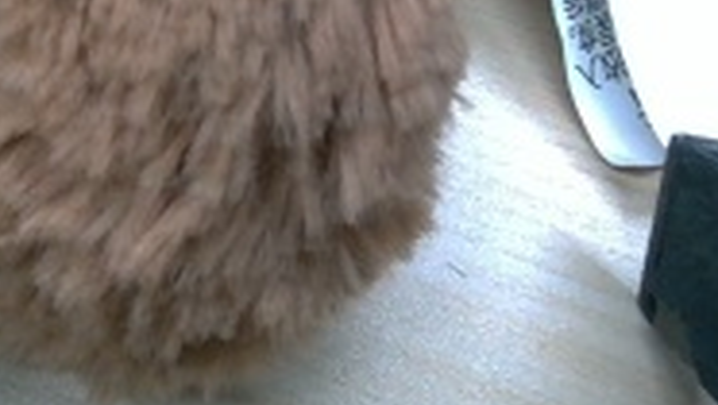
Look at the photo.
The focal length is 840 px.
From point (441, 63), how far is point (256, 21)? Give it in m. Roughly 0.019 meters.
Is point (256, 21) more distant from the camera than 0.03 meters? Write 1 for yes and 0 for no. 1
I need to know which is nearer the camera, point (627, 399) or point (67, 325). Point (67, 325).
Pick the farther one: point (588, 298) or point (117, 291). Point (588, 298).
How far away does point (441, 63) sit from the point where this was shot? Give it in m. Roughly 0.081 meters.
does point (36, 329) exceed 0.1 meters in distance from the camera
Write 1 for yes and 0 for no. 0
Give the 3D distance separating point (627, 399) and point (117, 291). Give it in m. Roughly 0.073 meters.
